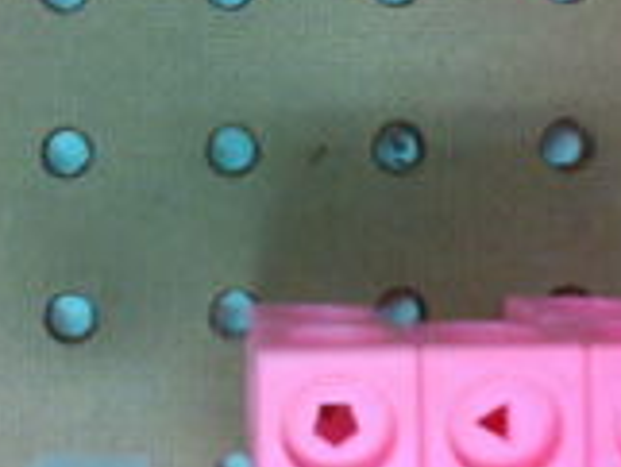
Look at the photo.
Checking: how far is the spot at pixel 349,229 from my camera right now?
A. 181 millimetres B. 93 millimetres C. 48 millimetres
A
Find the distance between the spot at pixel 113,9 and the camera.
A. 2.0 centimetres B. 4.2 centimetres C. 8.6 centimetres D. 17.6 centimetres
D
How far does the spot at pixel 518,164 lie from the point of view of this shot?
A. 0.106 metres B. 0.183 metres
B
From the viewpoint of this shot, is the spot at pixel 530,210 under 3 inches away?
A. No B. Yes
A
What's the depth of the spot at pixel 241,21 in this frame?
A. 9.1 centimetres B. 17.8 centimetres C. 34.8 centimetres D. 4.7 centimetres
B
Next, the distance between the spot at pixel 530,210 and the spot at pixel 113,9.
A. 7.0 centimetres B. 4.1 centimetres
A
